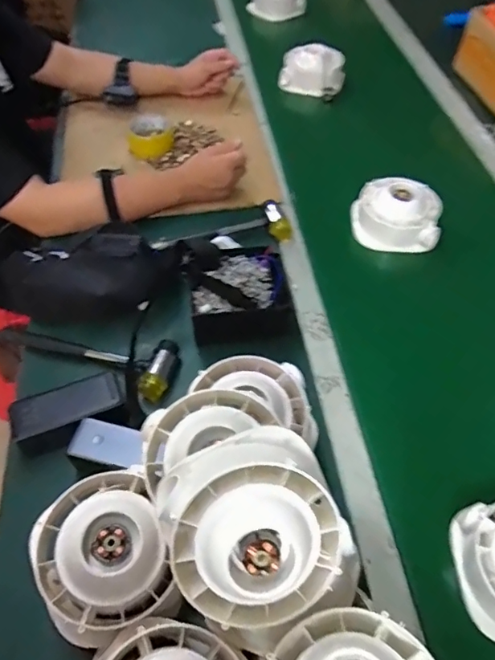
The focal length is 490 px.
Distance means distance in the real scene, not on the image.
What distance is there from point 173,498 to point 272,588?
9.8 centimetres

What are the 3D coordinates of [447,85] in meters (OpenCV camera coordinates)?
(0.439, -0.538, 1.078)

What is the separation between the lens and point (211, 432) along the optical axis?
0.421 meters

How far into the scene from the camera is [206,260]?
2.231ft

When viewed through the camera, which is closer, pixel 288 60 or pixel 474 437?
pixel 474 437

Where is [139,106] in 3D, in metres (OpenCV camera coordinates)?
(-0.221, -0.457, 1.000)

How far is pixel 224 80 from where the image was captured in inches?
39.71

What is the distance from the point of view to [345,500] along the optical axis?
564 mm

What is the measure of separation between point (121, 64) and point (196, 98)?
0.162m

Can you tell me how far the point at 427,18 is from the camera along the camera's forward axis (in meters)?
1.471

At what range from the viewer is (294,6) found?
1.302 m

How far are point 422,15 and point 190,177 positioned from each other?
1.133m

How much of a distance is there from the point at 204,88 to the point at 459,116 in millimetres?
537

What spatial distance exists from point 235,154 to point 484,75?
572 mm

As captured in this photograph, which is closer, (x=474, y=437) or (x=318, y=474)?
(x=318, y=474)

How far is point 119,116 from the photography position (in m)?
0.990

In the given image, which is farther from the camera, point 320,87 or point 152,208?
point 320,87

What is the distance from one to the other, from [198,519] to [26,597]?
0.913 ft

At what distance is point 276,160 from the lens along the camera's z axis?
0.902 metres

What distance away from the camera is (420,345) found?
82.5 cm

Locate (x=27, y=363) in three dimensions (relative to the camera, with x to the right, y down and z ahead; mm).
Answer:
(-294, 45, 656)

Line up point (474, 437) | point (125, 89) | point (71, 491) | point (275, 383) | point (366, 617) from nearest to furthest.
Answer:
point (366, 617)
point (71, 491)
point (275, 383)
point (474, 437)
point (125, 89)

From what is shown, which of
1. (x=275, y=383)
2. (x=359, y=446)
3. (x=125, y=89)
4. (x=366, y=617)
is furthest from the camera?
(x=125, y=89)
